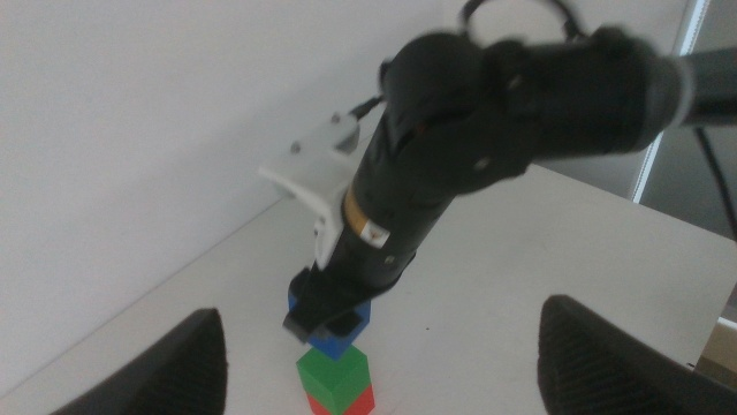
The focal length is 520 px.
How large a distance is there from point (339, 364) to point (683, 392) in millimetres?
451

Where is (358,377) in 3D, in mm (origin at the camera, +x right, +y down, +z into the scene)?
(-15, 165, 513)

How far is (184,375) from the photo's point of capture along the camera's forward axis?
95mm

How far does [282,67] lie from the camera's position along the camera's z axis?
768 mm

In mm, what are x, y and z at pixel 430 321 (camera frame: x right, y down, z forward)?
(71, 141, 664)

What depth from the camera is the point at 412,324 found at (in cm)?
66.4

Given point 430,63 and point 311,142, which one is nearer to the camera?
point 430,63

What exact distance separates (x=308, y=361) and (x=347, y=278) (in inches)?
7.61

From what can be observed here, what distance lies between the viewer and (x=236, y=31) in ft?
2.256

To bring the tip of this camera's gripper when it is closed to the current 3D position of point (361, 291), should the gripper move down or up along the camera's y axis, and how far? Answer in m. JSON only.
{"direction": "down", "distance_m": 0.026}

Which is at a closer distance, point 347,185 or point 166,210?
point 347,185

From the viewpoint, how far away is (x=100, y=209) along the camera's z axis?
25.21 inches

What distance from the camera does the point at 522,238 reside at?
2.457 feet

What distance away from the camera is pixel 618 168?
91.4 centimetres

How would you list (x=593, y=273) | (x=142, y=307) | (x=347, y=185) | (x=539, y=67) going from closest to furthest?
1. (x=539, y=67)
2. (x=347, y=185)
3. (x=593, y=273)
4. (x=142, y=307)

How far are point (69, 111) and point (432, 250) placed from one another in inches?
19.04

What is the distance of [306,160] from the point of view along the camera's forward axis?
14.10 inches

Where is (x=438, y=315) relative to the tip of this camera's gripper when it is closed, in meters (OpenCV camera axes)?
(0.079, 0.107, 0.551)

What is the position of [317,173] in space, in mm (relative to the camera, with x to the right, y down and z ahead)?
(-38, -24, 346)

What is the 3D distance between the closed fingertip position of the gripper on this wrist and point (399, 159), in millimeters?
133

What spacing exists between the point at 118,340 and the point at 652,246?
733 mm

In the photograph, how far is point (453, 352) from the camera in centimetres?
62.8

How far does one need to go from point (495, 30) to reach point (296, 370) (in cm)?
69.8

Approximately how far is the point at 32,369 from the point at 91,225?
199 mm

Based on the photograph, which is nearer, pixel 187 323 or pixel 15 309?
pixel 187 323

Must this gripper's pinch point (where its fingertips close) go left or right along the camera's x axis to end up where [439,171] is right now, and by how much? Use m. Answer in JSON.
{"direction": "right", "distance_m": 0.026}

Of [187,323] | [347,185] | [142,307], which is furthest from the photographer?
[142,307]
